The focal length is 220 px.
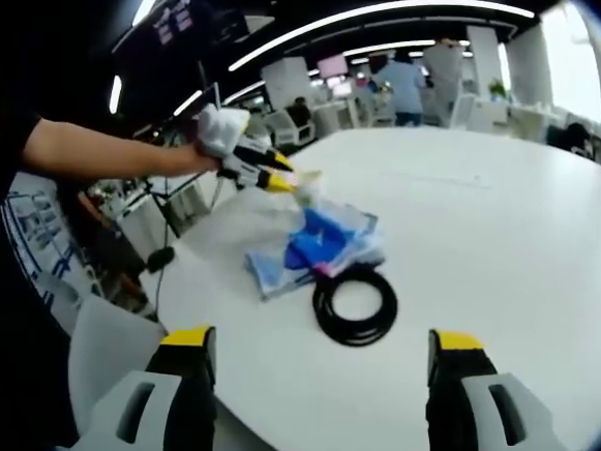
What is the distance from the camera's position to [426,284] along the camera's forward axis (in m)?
0.24

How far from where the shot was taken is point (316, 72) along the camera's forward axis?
484.3 centimetres

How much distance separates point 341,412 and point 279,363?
0.305 feet

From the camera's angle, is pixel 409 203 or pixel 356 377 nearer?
pixel 356 377

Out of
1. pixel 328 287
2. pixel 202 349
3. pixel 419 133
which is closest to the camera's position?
pixel 202 349

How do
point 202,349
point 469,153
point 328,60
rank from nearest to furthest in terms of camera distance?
1. point 202,349
2. point 469,153
3. point 328,60

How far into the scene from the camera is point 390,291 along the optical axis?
0.24m

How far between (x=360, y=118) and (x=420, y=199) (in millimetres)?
3840

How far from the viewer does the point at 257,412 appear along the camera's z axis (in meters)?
0.17

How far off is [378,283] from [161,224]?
70.01 inches

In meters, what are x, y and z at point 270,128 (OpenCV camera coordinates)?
(-0.550, -1.708, 3.593)

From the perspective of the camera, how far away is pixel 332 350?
21.4 cm

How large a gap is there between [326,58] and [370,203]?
141.04 inches

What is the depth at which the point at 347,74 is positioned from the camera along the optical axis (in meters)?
2.94

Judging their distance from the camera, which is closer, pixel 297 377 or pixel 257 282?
pixel 297 377

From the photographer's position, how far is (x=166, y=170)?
310 mm

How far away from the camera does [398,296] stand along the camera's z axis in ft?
0.80

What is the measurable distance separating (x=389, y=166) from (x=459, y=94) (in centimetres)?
144.3

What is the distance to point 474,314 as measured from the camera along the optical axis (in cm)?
17.8

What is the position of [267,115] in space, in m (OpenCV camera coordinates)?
(-0.600, -1.911, 3.443)

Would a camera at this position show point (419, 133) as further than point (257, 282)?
Yes

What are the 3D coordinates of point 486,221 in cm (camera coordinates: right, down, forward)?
(32.4, -1.0, 28.2)

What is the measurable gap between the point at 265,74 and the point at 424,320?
627.2cm
